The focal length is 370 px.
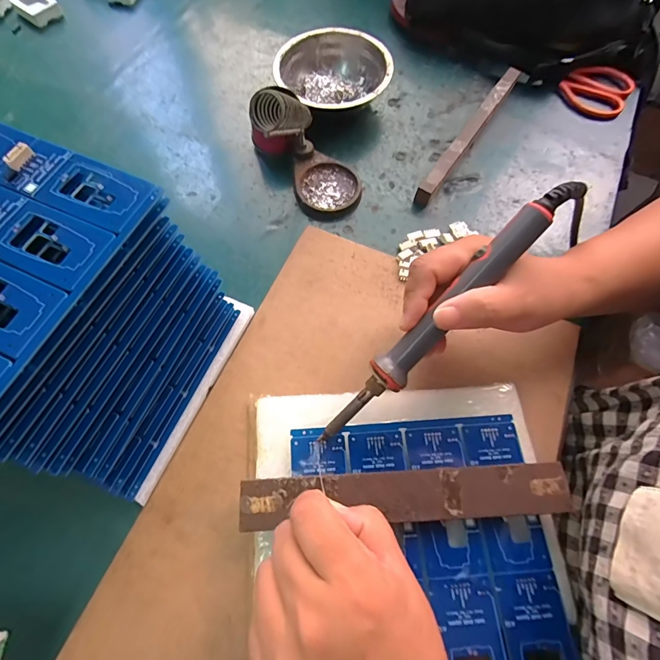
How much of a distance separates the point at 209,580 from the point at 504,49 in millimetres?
592

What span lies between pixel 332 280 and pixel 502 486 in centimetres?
20.6

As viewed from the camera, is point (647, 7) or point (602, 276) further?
point (647, 7)

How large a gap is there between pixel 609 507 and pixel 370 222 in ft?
0.93

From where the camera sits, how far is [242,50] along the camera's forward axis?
462mm

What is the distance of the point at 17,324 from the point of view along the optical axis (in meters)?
0.18

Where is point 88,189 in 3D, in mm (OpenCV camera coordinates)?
(-146, -86, 219)

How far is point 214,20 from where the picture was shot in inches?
18.89

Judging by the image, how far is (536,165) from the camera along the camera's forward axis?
40.0 cm

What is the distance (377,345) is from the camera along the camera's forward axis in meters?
0.32

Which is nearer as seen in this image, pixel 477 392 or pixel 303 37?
pixel 477 392

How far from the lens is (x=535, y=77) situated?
0.43 metres

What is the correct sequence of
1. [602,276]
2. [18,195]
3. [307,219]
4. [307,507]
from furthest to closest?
1. [307,219]
2. [602,276]
3. [18,195]
4. [307,507]

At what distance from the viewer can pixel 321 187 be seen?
15.19 inches

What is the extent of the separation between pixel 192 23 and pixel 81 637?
2.133 feet

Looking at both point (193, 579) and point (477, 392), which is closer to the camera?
point (193, 579)

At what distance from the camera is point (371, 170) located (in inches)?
15.72

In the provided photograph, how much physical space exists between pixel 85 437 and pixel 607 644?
0.30 m

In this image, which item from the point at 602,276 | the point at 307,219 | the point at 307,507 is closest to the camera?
the point at 307,507

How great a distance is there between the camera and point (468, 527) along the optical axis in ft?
0.83

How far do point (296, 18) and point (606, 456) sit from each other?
642mm

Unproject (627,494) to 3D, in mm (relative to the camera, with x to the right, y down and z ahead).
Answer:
(162, 90, 214)

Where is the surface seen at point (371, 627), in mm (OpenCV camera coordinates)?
(17, 122, 159)
